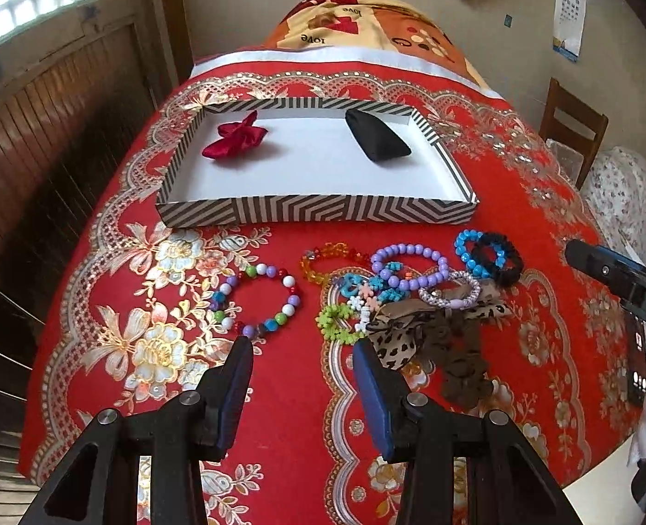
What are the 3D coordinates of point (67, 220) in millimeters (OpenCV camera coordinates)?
(-425, -79, 329)

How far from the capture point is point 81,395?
0.523 ft

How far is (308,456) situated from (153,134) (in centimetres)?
48.4

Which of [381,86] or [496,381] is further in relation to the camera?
[381,86]

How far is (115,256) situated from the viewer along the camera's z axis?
0.241m

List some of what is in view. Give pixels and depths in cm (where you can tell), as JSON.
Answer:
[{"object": "purple bead bracelet", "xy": [411, 265]}, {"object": "red satin scrunchie", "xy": [236, 136], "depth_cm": 32.2}, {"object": "leopard bow", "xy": [402, 337], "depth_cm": 20.9}, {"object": "striped tray", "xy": [315, 210], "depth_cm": 26.0}, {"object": "black scrunchie", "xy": [501, 258], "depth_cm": 26.3}, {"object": "multicolour bead bracelet", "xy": [259, 302]}]

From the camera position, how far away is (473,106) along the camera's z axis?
1.560 feet

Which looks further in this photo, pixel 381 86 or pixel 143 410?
pixel 381 86

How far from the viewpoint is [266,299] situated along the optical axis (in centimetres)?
22.9

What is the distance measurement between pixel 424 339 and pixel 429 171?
0.774 ft

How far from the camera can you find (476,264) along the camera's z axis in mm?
255

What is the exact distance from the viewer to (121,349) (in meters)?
0.189

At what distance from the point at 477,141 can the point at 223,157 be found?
424 mm

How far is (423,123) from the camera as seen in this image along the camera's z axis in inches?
14.40

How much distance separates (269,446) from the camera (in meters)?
0.165

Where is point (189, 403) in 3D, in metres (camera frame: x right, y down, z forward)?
(-0.038, 0.040, 0.068)

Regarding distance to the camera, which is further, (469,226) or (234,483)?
(469,226)

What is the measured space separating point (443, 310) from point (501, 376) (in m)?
0.088
